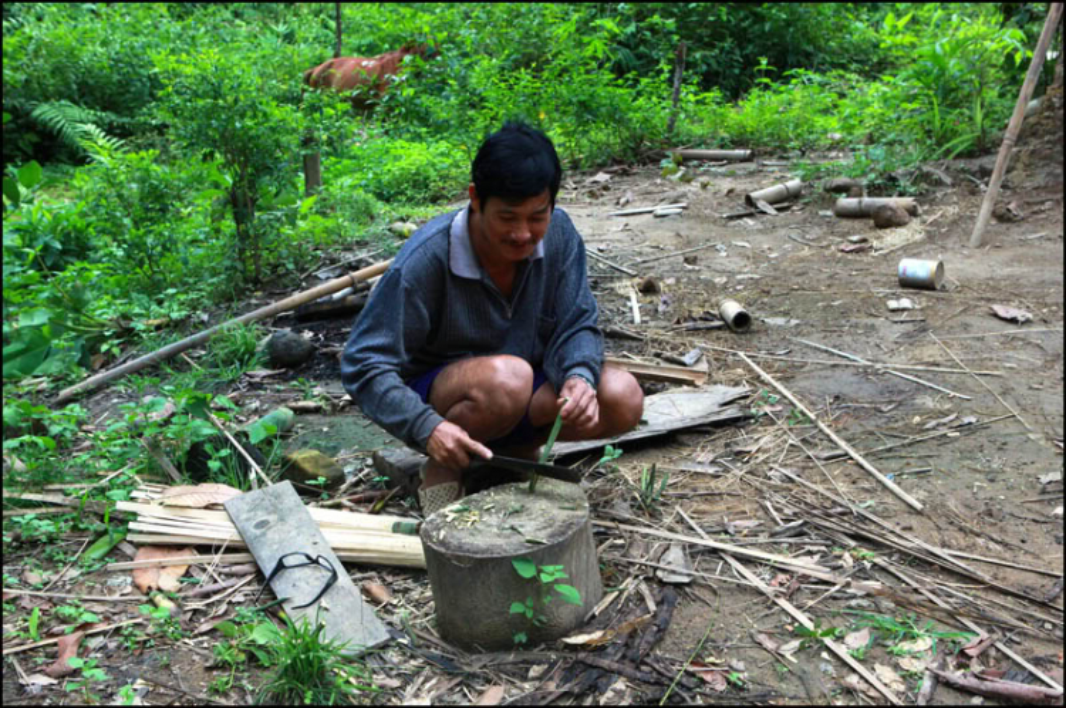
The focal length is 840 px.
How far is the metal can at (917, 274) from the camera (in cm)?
480.1
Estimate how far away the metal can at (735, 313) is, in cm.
473.4
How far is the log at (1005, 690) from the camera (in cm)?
213.7
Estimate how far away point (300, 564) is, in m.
2.686
